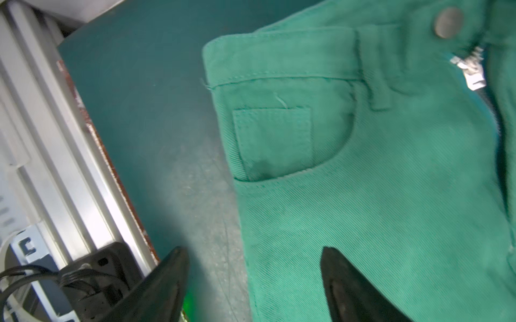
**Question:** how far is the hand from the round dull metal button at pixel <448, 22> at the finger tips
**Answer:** About 7.2 inches.

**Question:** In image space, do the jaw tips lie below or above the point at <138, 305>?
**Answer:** Above.

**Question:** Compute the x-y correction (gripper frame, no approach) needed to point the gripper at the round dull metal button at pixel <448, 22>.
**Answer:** Right 4.9 inches, up 4.3 inches.

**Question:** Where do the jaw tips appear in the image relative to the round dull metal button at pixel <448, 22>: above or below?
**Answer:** Below.

